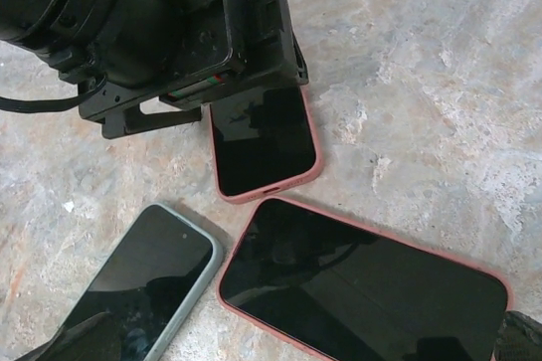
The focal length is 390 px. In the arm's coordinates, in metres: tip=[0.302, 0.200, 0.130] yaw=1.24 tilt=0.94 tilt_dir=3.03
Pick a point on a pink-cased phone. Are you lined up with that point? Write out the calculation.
Pink-cased phone: at (392, 236)
Where the gripper would land if it went straight down: (373, 356)
Gap right in the image ≈ 0.015 m
Gap up in the image ≈ 0.060 m
Image right, in the arm's axes = (cos(yaw), sin(yaw)) = (cos(1.24), sin(1.24)) = (0.325, 0.946)
Image up, in the arm's axes = (-sin(yaw), cos(yaw)) = (-0.946, 0.325)
Move = gap right · image right + gap up · image up = 0.015 · (0.325, 0.946) + 0.060 · (-0.946, 0.325) = (-0.052, 0.034) m
New position = tip + move = (0.302, 0.200) + (-0.052, 0.034) = (0.250, 0.234) m
Length of the move = √((-0.052)² + 0.034²) = 0.062 m
Lined up (within 0.02 m)? 0.062 ≥ 0.02, so no
